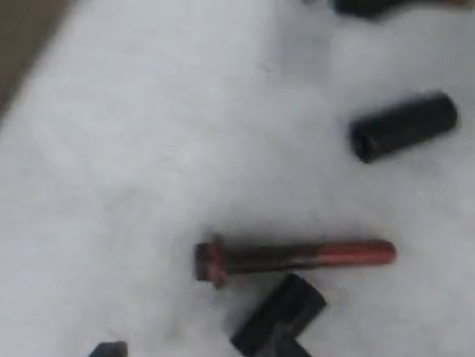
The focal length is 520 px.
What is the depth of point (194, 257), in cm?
20.4
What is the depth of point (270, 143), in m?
0.21
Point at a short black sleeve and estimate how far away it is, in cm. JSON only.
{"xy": [280, 318], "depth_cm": 19.8}
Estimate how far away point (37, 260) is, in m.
0.20
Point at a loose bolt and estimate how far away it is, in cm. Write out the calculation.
Position in the image: (292, 255)
Endpoints: (195, 261), (393, 261)
Span in pixels = 393 - 195 = 198 px
Real span ≈ 7.9 cm
Depth = focal length * real span / span in pixels = 520 * 7.9 / 198 = 20.7 cm
